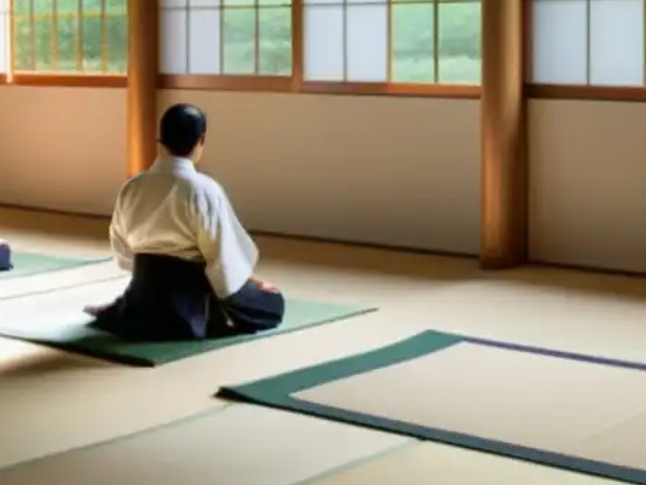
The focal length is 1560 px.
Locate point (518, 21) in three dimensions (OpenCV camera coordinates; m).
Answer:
(0.81, -0.91, 6.42)

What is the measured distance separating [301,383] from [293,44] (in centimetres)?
325

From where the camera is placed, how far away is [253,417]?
4027mm

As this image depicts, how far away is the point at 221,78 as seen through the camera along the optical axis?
25.2 feet

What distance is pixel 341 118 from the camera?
282 inches

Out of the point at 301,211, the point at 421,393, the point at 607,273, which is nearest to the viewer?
the point at 421,393

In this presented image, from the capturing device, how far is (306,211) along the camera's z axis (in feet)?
24.1

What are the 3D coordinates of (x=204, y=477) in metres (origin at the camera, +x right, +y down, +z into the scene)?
(-0.26, 0.52, 3.51)

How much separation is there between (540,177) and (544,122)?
0.23 m

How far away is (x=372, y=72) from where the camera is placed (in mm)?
7083

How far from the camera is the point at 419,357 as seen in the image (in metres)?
4.75

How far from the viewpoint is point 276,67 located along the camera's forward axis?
24.7 ft

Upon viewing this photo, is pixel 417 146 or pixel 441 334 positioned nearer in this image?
pixel 441 334

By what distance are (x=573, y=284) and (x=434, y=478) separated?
8.62ft

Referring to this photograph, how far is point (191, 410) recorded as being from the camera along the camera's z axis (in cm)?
411

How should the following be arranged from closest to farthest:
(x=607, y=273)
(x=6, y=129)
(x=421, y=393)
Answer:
(x=421, y=393), (x=607, y=273), (x=6, y=129)

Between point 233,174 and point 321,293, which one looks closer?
point 321,293

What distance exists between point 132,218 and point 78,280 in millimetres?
1323

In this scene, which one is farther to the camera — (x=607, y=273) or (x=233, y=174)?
(x=233, y=174)

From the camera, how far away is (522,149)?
6.50 meters

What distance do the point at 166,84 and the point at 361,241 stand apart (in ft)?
4.98

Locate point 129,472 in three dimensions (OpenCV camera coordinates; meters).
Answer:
(-0.44, 0.52, 3.54)

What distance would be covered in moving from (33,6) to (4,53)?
1.05 ft
